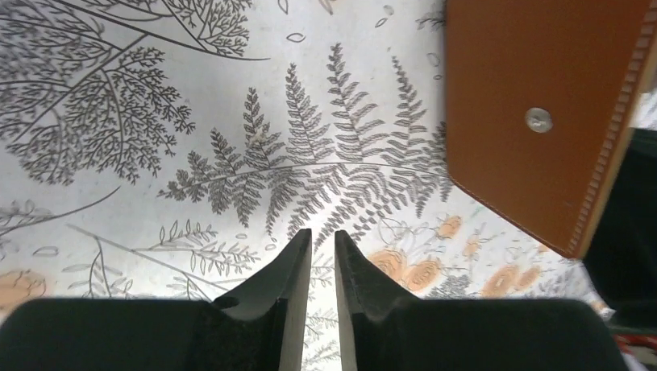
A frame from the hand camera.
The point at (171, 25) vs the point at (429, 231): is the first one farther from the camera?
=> nope
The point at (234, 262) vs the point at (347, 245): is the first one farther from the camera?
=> yep
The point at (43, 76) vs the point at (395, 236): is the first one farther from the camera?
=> nope
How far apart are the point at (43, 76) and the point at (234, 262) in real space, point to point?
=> 100 millimetres
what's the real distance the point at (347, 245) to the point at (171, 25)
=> 91 millimetres
